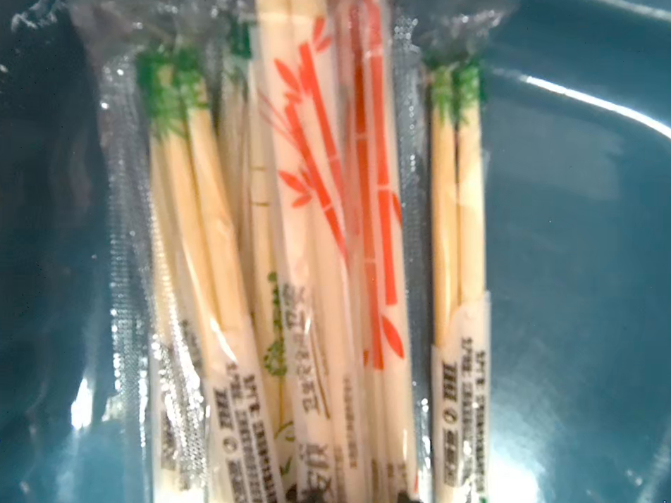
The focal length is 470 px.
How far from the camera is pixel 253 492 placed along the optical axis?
0.10 meters

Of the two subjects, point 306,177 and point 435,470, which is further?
point 435,470

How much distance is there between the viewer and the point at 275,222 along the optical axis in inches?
3.25

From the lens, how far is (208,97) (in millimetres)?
83

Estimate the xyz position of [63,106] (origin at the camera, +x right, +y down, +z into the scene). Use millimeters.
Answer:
(-48, -24, 86)

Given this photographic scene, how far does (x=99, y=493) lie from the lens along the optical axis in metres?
0.11

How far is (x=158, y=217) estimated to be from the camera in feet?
0.29

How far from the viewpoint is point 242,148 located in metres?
0.09

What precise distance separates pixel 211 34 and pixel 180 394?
0.218 ft

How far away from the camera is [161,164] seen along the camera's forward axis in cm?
8.5

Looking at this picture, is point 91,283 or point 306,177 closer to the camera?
point 306,177

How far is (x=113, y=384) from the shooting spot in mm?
105

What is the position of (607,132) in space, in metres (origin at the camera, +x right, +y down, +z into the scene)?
(0.052, -0.021, 0.089)

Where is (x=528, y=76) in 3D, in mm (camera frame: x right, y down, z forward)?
(36, -30, 87)

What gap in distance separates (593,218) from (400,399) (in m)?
0.05

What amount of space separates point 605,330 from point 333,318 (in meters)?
0.06

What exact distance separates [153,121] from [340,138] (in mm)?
32

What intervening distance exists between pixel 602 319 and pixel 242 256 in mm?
74

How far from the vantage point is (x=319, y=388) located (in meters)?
0.09

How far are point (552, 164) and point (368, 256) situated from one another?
40 mm
